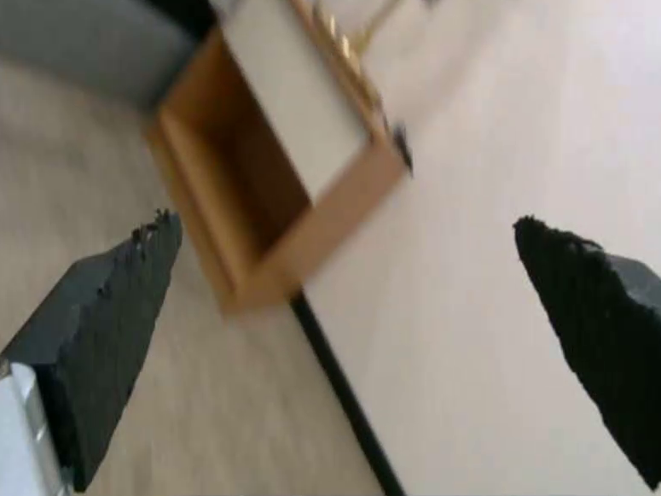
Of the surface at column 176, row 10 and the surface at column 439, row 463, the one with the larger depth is the surface at column 439, row 463.
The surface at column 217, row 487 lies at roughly 65 centimetres from the camera.
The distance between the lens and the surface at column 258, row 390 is 85 centimetres.
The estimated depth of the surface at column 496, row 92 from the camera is 102 centimetres.
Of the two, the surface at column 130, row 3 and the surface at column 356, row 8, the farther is the surface at column 356, row 8.
